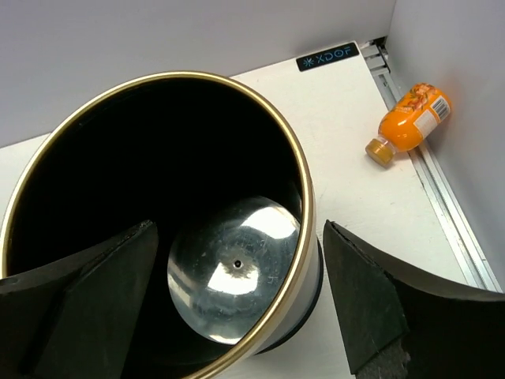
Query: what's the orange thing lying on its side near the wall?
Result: a bottle
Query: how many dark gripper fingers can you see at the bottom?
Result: two
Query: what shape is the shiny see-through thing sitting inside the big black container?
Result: round
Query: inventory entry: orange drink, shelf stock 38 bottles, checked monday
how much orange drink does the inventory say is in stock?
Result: 38 bottles
Query: How far ahead, along the approach direction, is the rail at (442,206) from the gripper fingers, in centimeters? Reply in plain English.
Result: Along the tool axis, the rail at (442,206) sits beyond the tool tip by 18.6 cm.
